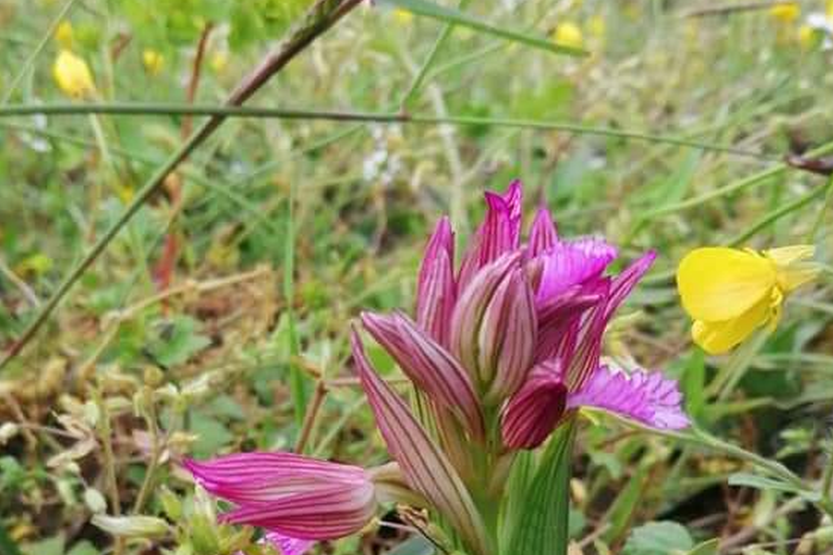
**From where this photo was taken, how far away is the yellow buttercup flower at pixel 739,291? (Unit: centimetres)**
roughly 27.3cm

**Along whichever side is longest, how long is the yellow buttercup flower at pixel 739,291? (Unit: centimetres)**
roughly 2.4cm

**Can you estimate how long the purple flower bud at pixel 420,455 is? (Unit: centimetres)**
roughly 4.4cm

